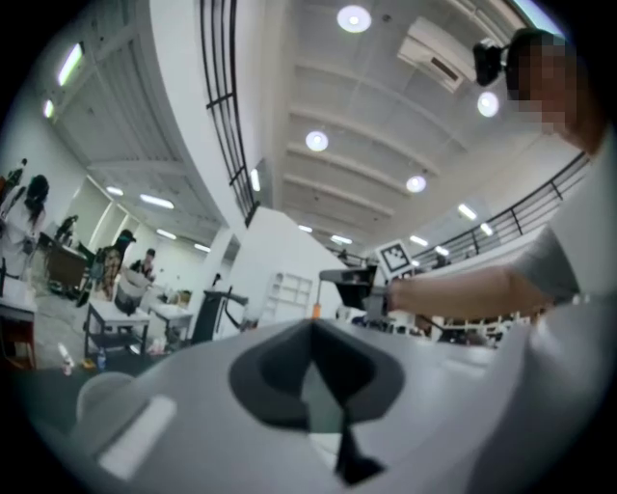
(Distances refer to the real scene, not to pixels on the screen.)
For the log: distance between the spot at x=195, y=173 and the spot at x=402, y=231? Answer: 22.8 ft
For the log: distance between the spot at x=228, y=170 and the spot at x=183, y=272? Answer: 17.3 ft
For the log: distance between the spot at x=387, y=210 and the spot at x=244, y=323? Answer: 23.2 ft
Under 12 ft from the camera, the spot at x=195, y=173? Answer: yes
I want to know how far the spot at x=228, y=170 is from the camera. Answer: 7.6 ft
